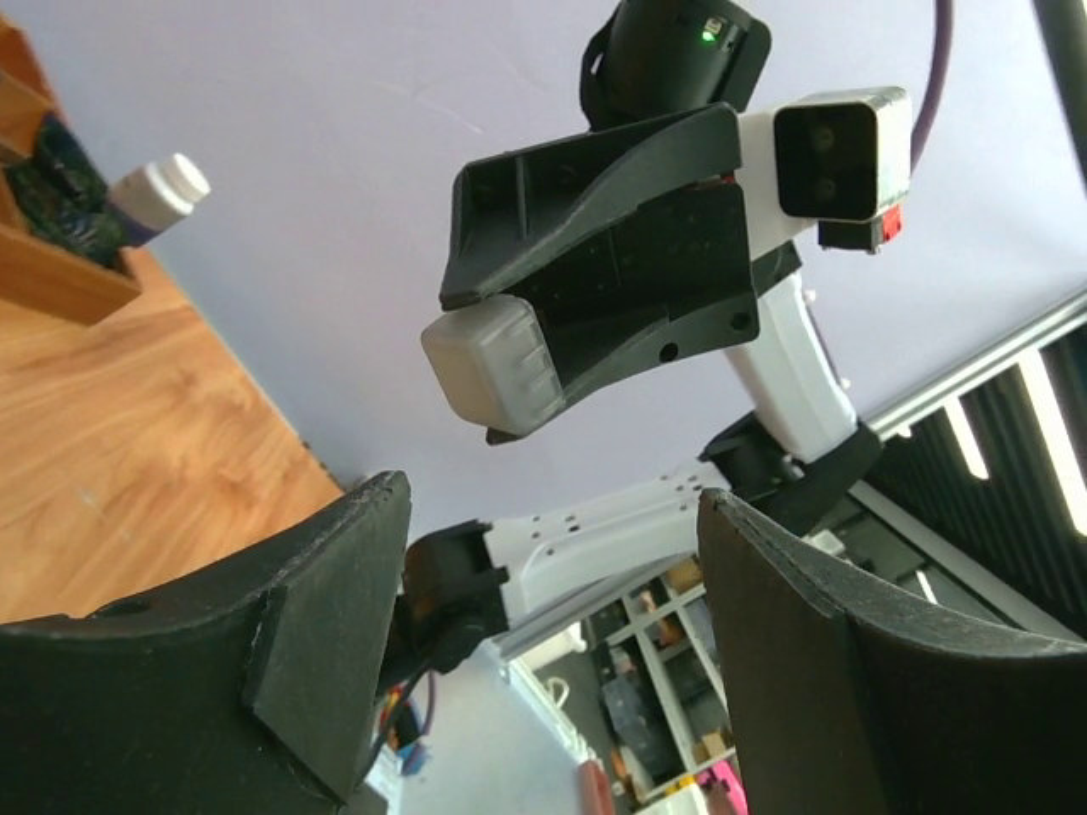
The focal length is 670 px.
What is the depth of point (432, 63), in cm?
68.0
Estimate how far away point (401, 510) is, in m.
0.144
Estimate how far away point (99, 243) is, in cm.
43.6
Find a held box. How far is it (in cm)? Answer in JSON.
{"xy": [493, 365], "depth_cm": 18.2}
